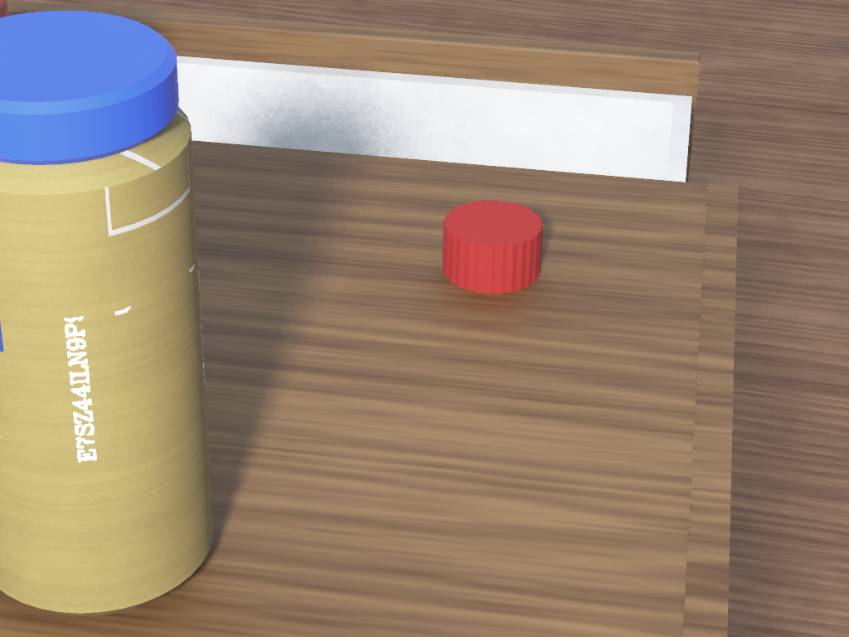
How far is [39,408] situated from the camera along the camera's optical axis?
43.1 cm

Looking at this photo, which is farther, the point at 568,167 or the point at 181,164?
the point at 568,167

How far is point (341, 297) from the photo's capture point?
61.0cm

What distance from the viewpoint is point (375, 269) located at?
0.626 metres

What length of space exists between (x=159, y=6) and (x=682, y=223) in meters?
1.396

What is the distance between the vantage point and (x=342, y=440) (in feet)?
1.771

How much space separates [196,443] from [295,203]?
21.7 centimetres

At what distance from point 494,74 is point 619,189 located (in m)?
0.171

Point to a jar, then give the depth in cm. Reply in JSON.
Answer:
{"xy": [98, 318], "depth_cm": 42.1}

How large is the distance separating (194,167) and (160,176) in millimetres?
278

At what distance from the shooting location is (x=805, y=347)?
4.595 ft

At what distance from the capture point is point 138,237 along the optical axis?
41.6 centimetres

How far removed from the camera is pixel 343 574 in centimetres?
48.7

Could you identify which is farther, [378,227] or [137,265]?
[378,227]

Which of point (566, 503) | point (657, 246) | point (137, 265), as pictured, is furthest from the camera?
point (657, 246)

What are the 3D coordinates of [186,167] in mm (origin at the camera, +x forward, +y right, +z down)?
(426, -55, -35)

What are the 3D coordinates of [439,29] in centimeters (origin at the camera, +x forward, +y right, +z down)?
(192.7, 1.5, -30.2)

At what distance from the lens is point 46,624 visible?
18.42 inches
